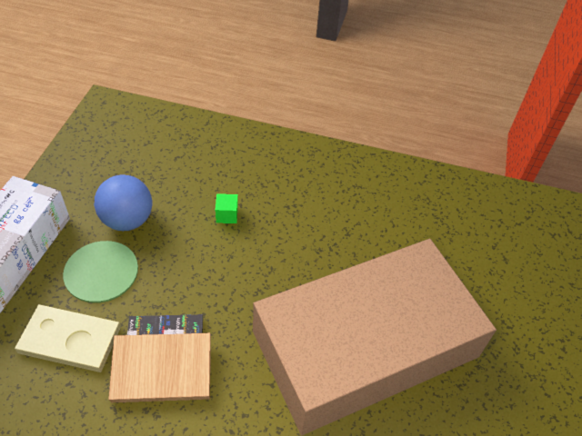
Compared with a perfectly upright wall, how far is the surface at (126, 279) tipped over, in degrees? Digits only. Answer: 89
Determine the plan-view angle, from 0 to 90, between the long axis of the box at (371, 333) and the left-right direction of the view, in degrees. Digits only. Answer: 25
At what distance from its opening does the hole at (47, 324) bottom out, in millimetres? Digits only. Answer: 4
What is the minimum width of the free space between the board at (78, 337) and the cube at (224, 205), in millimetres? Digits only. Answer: 194
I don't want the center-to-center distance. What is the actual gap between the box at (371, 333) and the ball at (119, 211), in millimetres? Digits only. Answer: 207
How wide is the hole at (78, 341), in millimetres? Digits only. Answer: 30
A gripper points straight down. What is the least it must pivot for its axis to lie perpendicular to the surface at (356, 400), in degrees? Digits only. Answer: 90
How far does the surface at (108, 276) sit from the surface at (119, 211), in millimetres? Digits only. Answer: 85
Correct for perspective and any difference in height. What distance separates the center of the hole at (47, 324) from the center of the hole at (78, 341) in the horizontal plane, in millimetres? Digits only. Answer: 47
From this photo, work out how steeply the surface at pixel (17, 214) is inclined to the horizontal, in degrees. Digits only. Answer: 0
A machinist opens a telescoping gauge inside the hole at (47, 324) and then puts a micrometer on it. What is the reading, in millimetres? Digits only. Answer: 16
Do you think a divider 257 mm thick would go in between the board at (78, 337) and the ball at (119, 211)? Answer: No
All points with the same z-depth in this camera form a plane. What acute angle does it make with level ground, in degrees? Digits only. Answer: 39
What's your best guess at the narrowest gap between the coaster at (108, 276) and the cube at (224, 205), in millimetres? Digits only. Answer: 118
